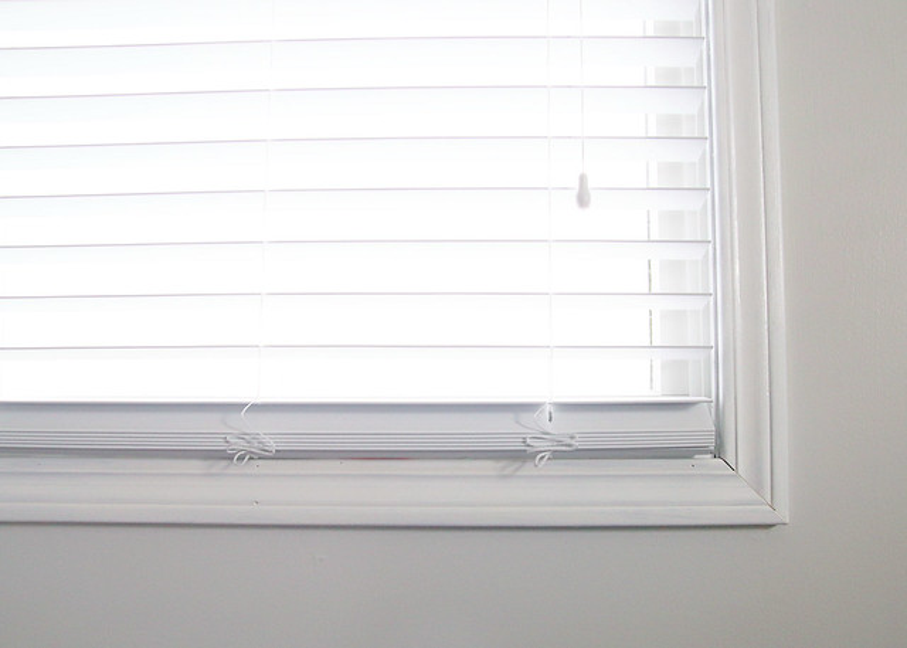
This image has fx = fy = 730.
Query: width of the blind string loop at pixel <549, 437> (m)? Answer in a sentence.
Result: It's about 0.049m across.
